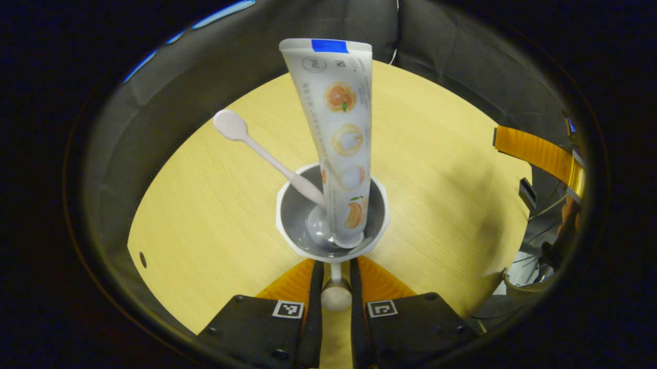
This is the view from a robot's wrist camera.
- distance from camera to point <412, 176>: 24.0cm
- measured depth of the wooden counter seen at <205, 215>: 23.2cm
- camera range gap point <209, 173> over point <350, 153>: 18.5cm
- distance from camera to point <230, 98>: 31.9cm
